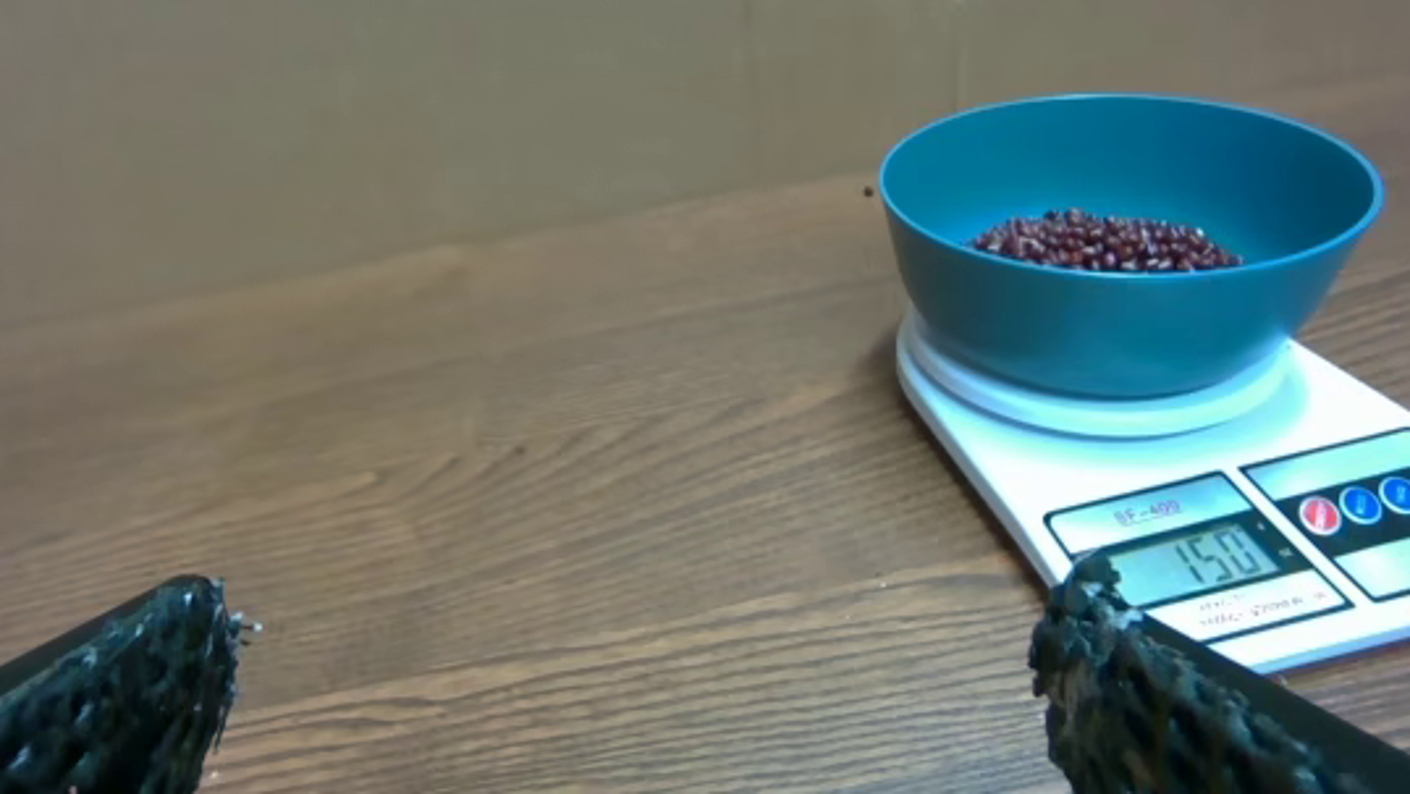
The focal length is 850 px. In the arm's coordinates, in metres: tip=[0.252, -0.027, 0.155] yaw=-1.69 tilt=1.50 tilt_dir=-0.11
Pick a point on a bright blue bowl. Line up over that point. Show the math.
Bright blue bowl: at (1130, 239)
Where the gripper would land: below the picture
Offset right in the picture ≈ 0.195 m
Offset up in the picture ≈ 0.266 m
Picture right, in the arm's axes = (cos(yaw), sin(yaw)) = (cos(-1.69), sin(-1.69)) = (-0.119, -0.993)
Picture up, in the arm's axes = (-sin(yaw), cos(yaw)) = (0.993, -0.119)
Move = offset right × picture right + offset up × picture up = 0.195 × (-0.119, -0.993) + 0.266 × (0.993, -0.119) = (0.241, -0.225) m
Target = tip + move = (0.252, -0.027) + (0.241, -0.225) = (0.493, -0.252) m
Distance to move = √(0.241² + (-0.225)²) = 0.330 m
Lined up to begin with (within 0.02 m)? 0.330 ≥ 0.02, so no
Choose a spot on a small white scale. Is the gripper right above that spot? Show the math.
Small white scale: at (1193, 493)
Where the gripper would land: below the picture
Offset right in the picture ≈ 0.167 m
Offset up in the picture ≈ 0.152 m
Picture right, in the arm's axes = (cos(yaw), sin(yaw)) = (cos(-1.69), sin(-1.69)) = (-0.119, -0.993)
Picture up, in the arm's axes = (-sin(yaw), cos(yaw)) = (0.993, -0.119)
Move = offset right × picture right + offset up × picture up = 0.167 × (-0.119, -0.993) + 0.152 × (0.993, -0.119) = (0.131, -0.184) m
Target = tip + move = (0.252, -0.027) + (0.131, -0.184) = (0.383, -0.211) m
Distance to move = √(0.131² + (-0.184)²) = 0.226 m
Lined up (within 0.02 m)? 0.226 ≥ 0.02, so no
